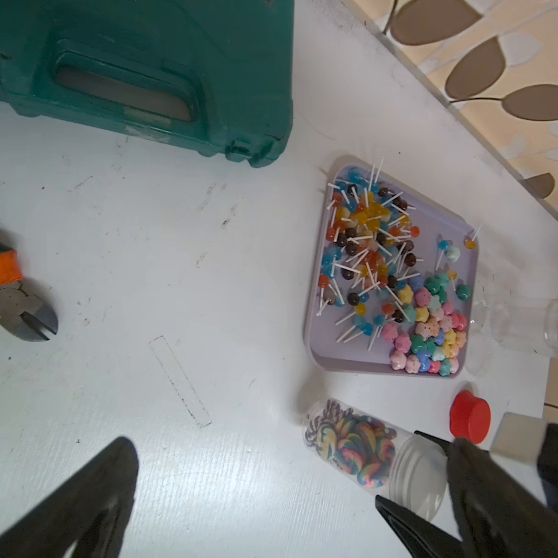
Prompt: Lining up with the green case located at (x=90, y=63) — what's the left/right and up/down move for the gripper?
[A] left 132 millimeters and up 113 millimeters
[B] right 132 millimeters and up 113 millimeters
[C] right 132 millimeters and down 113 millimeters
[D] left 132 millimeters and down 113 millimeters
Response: [A]

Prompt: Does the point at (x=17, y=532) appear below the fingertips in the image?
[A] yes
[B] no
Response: [A]

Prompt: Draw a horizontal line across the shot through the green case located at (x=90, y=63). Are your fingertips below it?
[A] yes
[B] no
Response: [A]

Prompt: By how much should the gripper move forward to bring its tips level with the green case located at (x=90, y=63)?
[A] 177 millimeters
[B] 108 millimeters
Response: [A]

